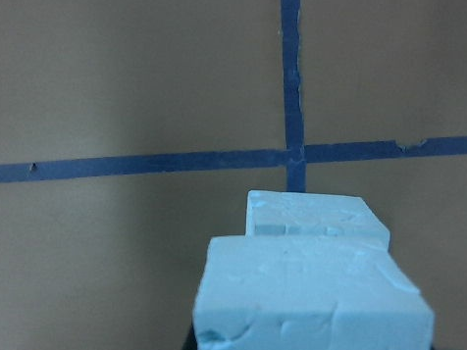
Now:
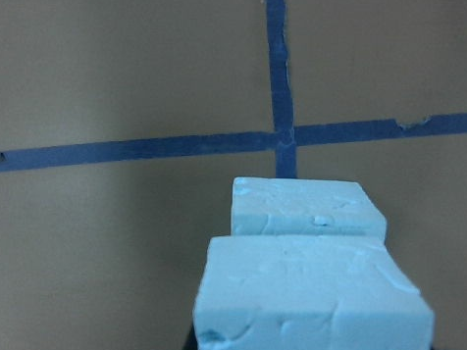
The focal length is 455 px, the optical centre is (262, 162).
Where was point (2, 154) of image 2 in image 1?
[34, 164]
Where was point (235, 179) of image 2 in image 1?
[250, 193]
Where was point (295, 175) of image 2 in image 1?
[304, 189]
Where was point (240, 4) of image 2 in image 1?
[259, 34]
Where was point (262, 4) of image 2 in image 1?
[278, 35]
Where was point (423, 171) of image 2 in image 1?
[419, 188]
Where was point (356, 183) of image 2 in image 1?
[360, 198]
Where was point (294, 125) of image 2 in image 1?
[305, 144]
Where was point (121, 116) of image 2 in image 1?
[146, 132]
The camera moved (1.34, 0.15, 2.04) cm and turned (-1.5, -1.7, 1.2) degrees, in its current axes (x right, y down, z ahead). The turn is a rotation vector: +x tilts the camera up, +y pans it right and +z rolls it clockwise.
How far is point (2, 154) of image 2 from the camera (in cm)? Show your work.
In image 1: (34, 164)
Lens distortion: small
Without the rotation = (34, 164) rotated by (1.5, 1.7, -1.2) degrees = (51, 157)
Parallax in x = 51 - 2 = 49 px
Pixels from centre = 51 - 262 = -211 px
Depth = (focal length * move right - pixels from centre * move ahead) / parallax = (455 * 1.34 - (-211) * 2.04) / 49 = (609.7 - (-430.44)) / 49 = 1040.14 / 49 = 21.2 cm
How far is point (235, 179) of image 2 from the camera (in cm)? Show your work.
In image 1: (250, 193)
Lens distortion: small
Without the rotation = (250, 193) rotated by (1.5, 1.7, -1.2) degrees = (264, 181)
Parallax in x = 264 - 235 = 29 px
Pixels from centre = 264 - 262 = 2 px
Depth = (focal length * move right - pixels from centre * move ahead) / parallax = (455 * 1.34 - 2 * 2.04) / 29 = (609.7 - 4.08) / 29 = 605.62 / 29 = 20.9 cm
